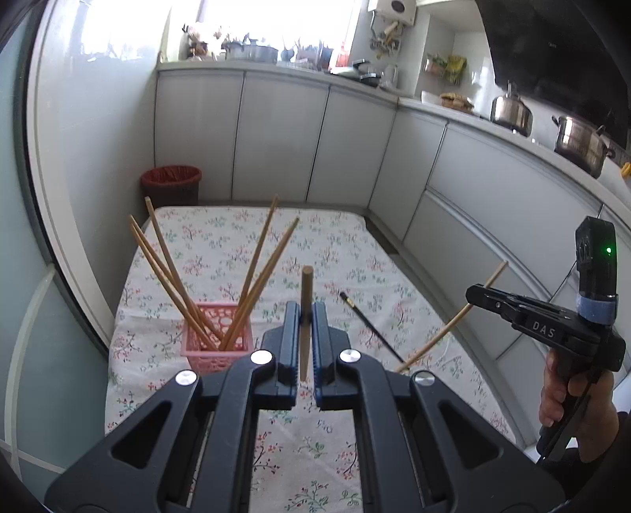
the spot at pixel (466,364) camera depth - 13.7in.
sensor-to-spot at pixel (281,50) distance - 48.5in.
closest between the spot at pixel (324,218) and the spot at pixel (310,393) - The spot at pixel (310,393).
deeper object, the spot at pixel (326,146) vs the spot at pixel (318,433) - The spot at pixel (326,146).
the spot at pixel (501,314) depth - 6.1in.
estimated 3D distance, the spot at pixel (281,50) to the spot at pixel (318,433) - 73.4in.
